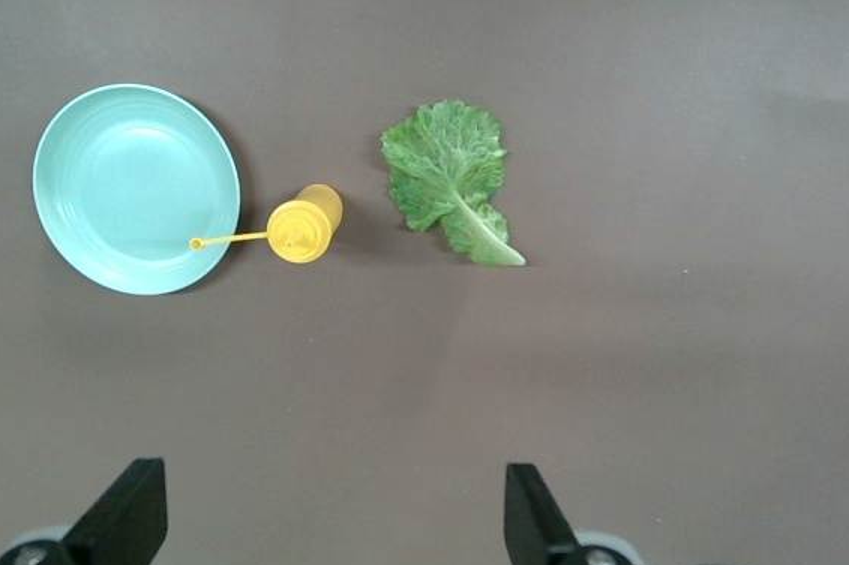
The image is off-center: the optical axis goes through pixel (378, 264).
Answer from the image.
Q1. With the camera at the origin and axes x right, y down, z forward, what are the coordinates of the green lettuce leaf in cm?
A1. (5.9, -10.3, 53.7)

